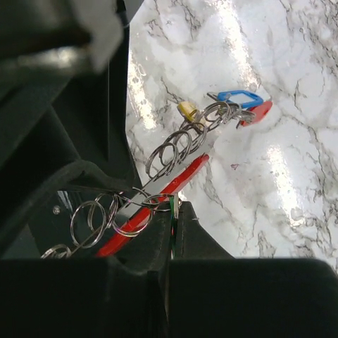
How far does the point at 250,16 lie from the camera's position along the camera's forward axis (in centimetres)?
28.1

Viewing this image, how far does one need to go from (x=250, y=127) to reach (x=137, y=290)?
0.272 m

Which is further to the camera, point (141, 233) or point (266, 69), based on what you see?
point (266, 69)

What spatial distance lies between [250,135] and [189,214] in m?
0.200

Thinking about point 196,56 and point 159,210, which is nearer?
point 159,210

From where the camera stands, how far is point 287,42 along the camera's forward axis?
27.6cm

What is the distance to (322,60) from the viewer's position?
0.271 meters

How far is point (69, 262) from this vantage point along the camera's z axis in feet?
0.113

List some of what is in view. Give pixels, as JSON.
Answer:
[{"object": "keyring", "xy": [186, 141]}]

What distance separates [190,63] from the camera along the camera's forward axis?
0.980 feet

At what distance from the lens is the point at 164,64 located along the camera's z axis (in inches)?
12.00

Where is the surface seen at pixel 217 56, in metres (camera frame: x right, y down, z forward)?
(0.052, -0.120, 0.292)

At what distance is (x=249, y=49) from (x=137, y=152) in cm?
16.5

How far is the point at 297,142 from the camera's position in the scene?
286 millimetres

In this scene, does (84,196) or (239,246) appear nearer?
(239,246)

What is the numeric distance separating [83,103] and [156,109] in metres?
0.227

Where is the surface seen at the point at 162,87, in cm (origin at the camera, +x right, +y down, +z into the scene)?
(-0.7, -9.0, 30.8)

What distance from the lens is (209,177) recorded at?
1.015 ft
